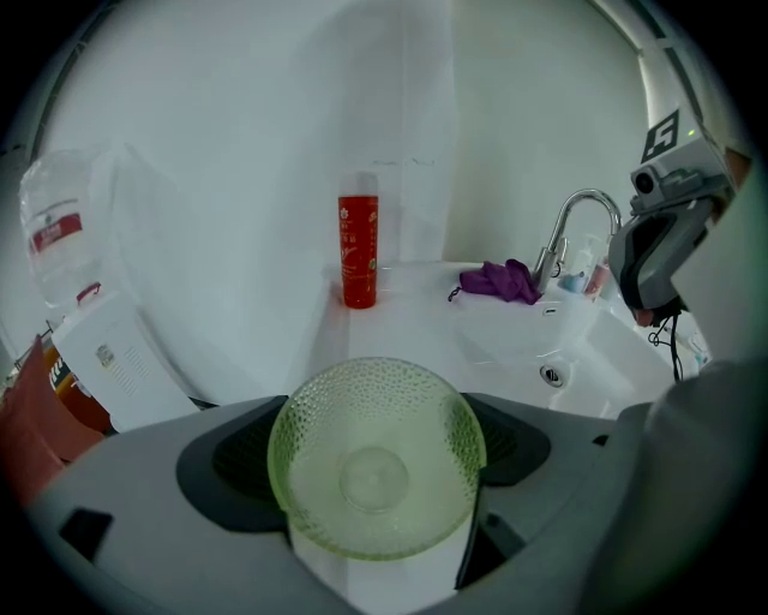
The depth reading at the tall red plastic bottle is 0.262 meters.
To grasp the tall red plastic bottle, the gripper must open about 0.053 meters.
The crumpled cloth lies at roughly 0.333 meters from the camera.
